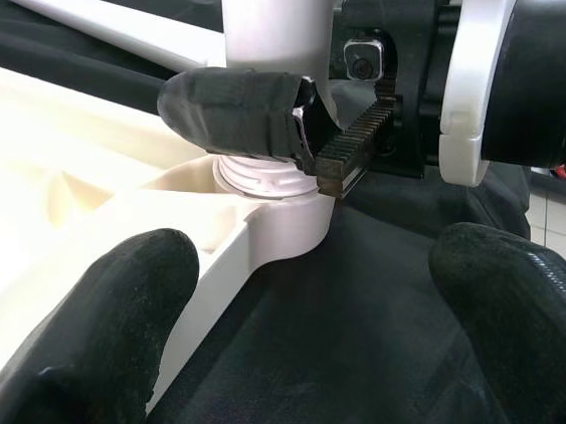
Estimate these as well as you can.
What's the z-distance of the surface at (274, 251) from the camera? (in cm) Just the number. 16.4
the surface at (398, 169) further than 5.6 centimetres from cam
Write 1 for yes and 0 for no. 1
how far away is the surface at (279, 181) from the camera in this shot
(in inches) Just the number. 5.8
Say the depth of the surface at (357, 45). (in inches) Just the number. 4.6
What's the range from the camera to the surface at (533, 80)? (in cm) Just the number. 10.0
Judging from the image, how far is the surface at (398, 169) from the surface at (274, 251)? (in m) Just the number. 0.060
